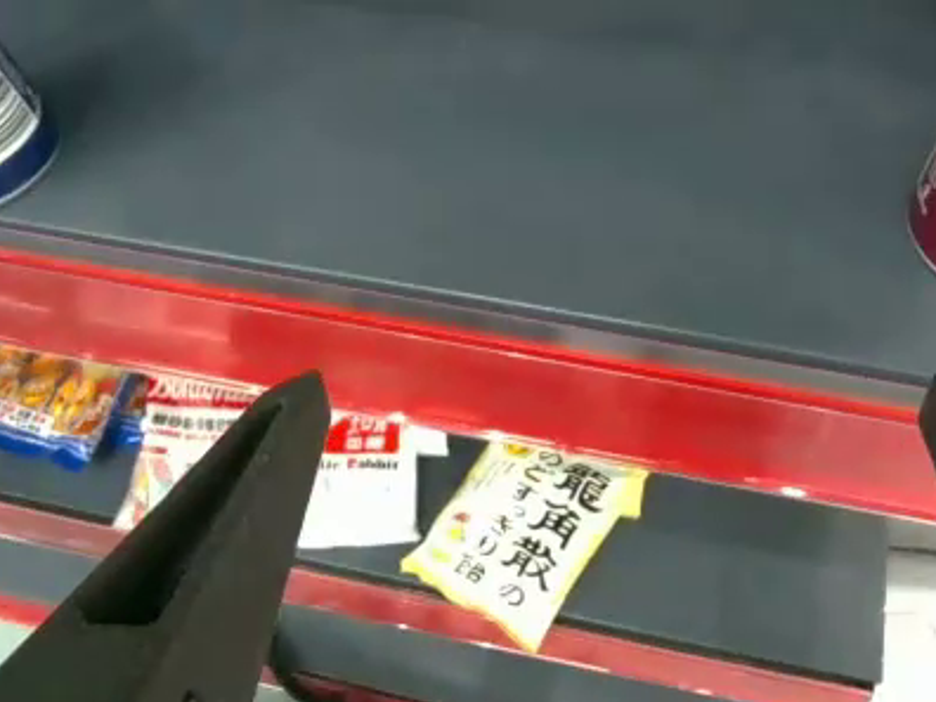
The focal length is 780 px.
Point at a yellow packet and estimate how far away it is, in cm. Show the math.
Pixel: (528, 533)
Edge pixels: (466, 477), (585, 566)
Size in pixels = √((585 − 466)² + (566 − 477)²) = 149 px
True size ≈ 12.4 cm
Depth = focal length × true size ÷ size in pixels = 780 × 12.4 ÷ 149 = 64.9 cm
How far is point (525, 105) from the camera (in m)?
0.281
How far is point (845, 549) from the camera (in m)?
0.625
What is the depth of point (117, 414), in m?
0.698
